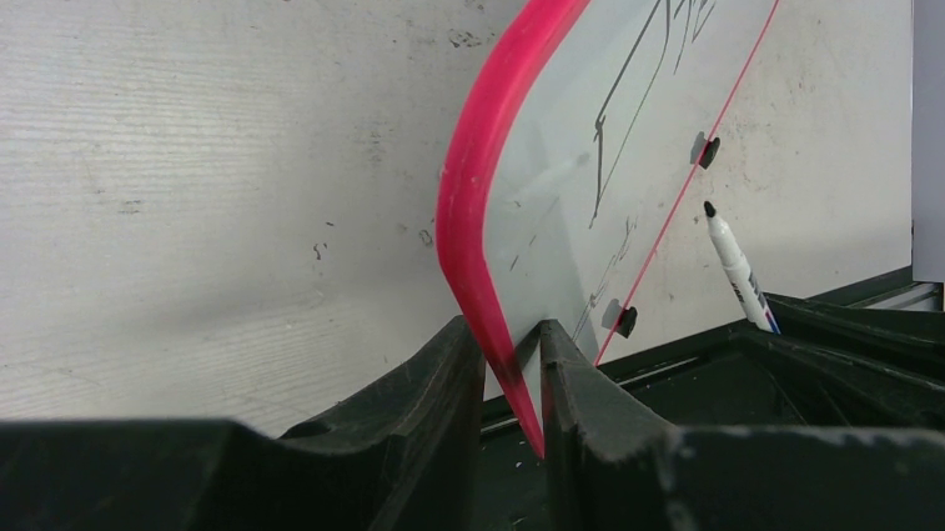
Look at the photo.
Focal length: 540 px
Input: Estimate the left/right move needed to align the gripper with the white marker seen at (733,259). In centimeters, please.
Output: Right by 8.6 cm
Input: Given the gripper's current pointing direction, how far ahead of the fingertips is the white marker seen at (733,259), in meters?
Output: Approximately 0.057 m
